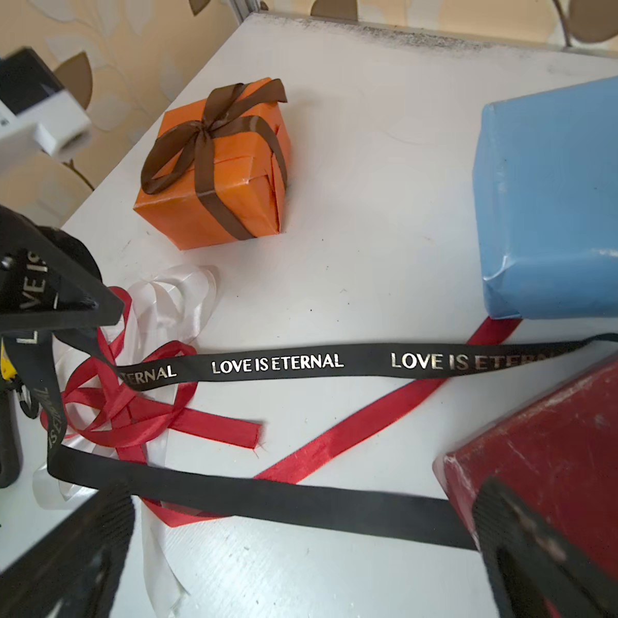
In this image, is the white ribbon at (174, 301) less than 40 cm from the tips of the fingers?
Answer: Yep
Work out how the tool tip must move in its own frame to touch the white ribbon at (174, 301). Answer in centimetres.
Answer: Left 13.9 cm, down 8.2 cm, forward 27.9 cm
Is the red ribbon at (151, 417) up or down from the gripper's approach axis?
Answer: Down
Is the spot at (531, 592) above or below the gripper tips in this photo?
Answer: Below
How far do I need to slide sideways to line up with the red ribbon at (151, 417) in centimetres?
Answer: Left 14.4 cm
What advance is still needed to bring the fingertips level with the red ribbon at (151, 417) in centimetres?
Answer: 18.9 cm
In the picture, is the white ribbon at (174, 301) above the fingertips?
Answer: Yep
